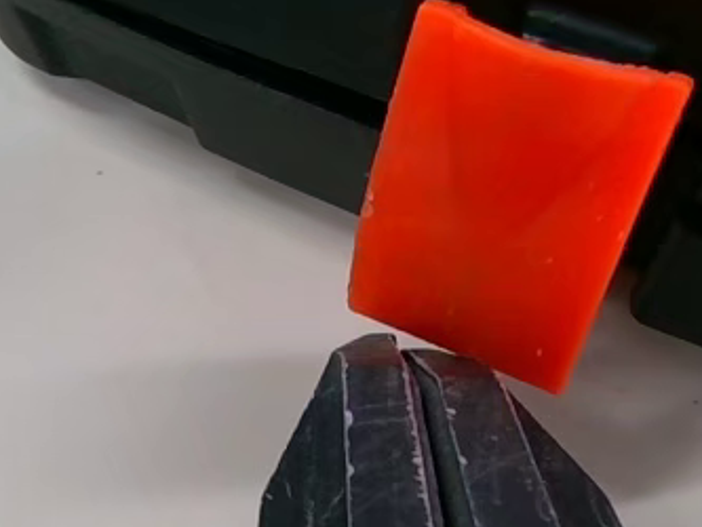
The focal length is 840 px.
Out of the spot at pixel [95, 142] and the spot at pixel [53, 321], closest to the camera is the spot at pixel [53, 321].
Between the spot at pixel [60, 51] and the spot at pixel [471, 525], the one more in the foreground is the spot at pixel [471, 525].
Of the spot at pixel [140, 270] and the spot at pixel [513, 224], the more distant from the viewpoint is the spot at pixel [140, 270].
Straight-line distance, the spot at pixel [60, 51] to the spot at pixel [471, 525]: 12.6 centimeters.
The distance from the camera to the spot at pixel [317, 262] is 13.4 centimeters.
